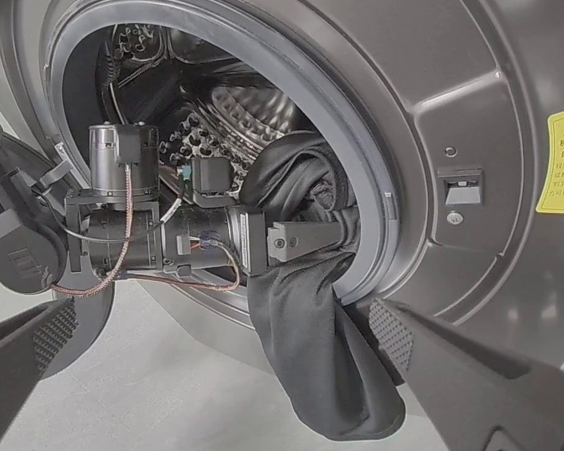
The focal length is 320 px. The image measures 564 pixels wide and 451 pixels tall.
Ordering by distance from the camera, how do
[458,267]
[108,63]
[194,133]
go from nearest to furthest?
[458,267] < [108,63] < [194,133]

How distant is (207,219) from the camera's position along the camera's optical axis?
9.88 inches

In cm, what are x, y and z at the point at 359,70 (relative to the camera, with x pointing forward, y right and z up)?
(12.8, 3.6, 6.5)

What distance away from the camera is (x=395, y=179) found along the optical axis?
0.537 feet

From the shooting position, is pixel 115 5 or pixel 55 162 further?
pixel 55 162

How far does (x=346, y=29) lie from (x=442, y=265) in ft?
0.504

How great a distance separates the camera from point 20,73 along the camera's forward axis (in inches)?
9.11

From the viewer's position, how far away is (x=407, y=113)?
0.447 feet

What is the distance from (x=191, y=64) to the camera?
49.4cm

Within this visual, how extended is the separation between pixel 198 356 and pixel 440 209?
26.06 inches

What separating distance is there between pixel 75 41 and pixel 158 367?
0.727 m

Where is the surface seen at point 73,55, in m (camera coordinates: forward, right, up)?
(0.183, -0.156, 0.123)

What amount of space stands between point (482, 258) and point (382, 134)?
0.328 ft

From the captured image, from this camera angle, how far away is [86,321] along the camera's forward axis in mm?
415

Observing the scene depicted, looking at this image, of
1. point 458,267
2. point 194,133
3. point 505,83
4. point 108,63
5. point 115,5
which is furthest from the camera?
point 194,133

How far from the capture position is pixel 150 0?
125 millimetres

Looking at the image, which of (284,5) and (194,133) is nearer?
(284,5)

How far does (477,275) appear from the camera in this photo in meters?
0.194

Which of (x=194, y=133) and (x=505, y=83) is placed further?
(x=194, y=133)

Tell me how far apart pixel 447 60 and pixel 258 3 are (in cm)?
8.3

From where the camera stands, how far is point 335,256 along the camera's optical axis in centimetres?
28.3

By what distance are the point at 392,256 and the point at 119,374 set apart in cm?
76.8

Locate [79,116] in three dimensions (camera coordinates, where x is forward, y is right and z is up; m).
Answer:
(0.263, -0.200, 0.102)
